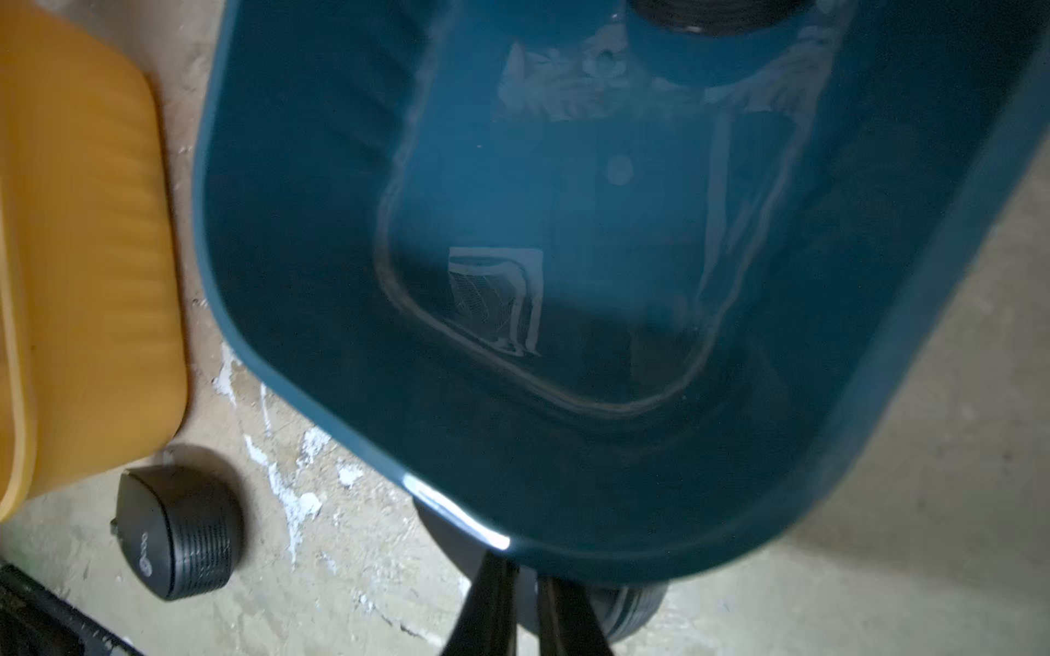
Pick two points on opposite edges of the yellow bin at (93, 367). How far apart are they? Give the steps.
Actual span ≈ 20.4 cm
Opposite edges: (93, 40), (93, 473)
Apparent span = 473 - 40 = 433 px
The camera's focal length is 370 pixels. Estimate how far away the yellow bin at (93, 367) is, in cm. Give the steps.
Distance from the camera = focal length · actual span / apparent span = 370 · 20.4 / 433 = 17.4 cm
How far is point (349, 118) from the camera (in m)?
0.132
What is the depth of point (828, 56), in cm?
10.5
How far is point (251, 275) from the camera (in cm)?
11.3
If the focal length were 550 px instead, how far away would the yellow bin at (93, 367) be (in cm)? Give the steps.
Distance from the camera = focal length · actual span / apparent span = 550 · 20.4 / 433 = 25.9 cm
